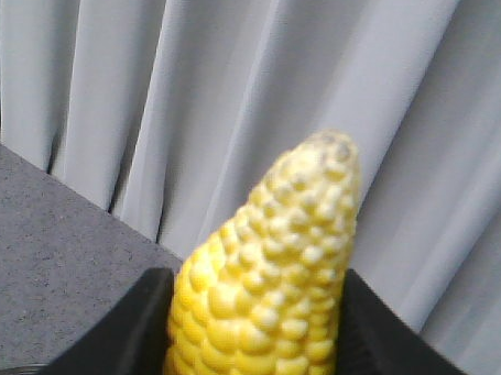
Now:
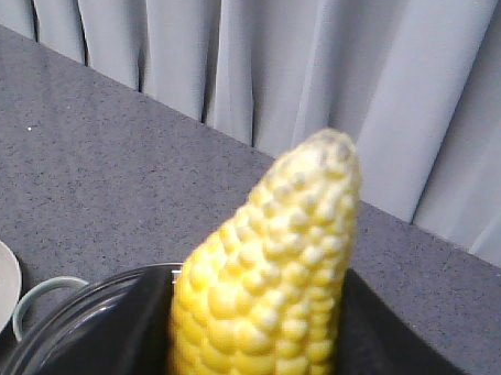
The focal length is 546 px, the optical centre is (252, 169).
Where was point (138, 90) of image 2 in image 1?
[46, 172]
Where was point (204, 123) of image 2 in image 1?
[110, 214]
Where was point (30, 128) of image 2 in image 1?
out of view
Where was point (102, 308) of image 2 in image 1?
out of view
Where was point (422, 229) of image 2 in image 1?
hidden
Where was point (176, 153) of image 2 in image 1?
[76, 241]
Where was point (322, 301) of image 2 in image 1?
moved
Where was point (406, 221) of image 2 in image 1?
hidden
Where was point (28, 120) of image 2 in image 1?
out of view
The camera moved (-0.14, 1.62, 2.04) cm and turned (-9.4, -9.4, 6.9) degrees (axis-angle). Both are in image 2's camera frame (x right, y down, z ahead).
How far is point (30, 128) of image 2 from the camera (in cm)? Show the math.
Same point in image 1: out of view, so can't triangulate
Estimated depth ≈ 81.0 cm
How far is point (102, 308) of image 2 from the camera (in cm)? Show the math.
Same point in image 1: out of view, so can't triangulate
Estimated depth ≈ 45.4 cm
